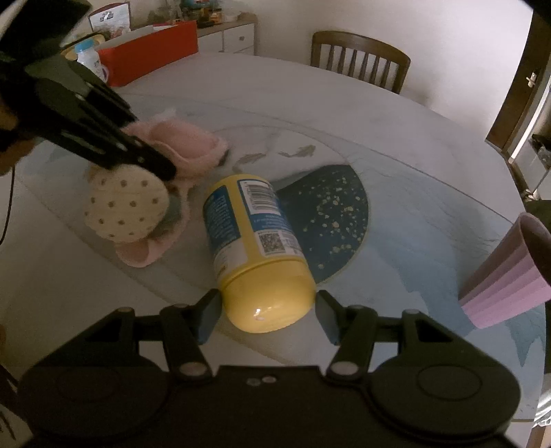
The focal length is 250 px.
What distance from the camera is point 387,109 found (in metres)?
0.425

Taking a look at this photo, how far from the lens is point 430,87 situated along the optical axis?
0.907 meters

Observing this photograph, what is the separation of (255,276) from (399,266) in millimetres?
160

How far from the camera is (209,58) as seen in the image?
570 millimetres

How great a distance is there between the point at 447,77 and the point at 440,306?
122.5cm

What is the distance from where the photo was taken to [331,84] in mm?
470

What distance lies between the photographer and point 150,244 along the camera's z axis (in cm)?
20.0

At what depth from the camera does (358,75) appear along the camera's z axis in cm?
102.0

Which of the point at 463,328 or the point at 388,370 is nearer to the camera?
the point at 388,370

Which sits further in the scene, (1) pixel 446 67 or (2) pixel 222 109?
(1) pixel 446 67

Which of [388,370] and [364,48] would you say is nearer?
[388,370]

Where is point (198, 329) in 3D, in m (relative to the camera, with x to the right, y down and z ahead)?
(-0.029, 0.038, 0.097)

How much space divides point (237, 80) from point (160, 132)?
1.202 feet

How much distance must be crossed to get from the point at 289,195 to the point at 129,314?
0.214 metres

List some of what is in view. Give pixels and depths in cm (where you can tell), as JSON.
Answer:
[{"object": "cloth", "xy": [193, 147], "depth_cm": 20.0}, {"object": "yellow bottle", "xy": [257, 248], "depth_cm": 14.3}, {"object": "table", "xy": [344, 114], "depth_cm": 39.0}, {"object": "pink cup", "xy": [506, 272]}]

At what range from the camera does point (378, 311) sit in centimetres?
19.8

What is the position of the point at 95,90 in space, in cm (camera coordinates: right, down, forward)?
(-14.7, -12.1, 15.4)

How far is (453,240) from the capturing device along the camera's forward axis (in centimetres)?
24.5
